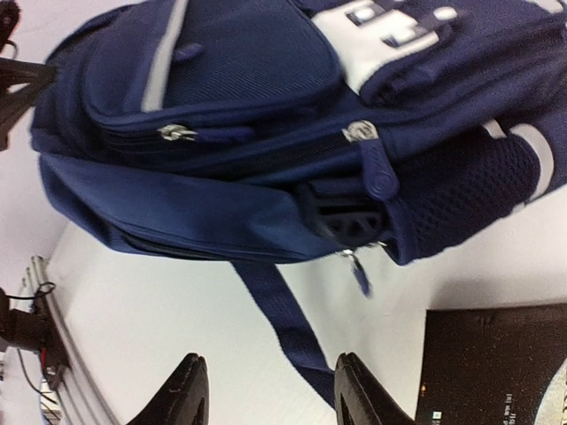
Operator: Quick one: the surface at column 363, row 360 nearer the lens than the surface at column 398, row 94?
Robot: no
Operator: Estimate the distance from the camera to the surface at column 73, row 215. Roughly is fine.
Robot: 154 mm from the camera.
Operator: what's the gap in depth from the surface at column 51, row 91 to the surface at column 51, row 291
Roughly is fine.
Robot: The gap is 267 mm.
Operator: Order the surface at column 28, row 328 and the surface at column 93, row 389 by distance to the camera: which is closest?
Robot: It looks like the surface at column 93, row 389 is nearer.
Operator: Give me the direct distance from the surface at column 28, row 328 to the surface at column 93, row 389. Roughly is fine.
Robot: Best guess: 161 mm.
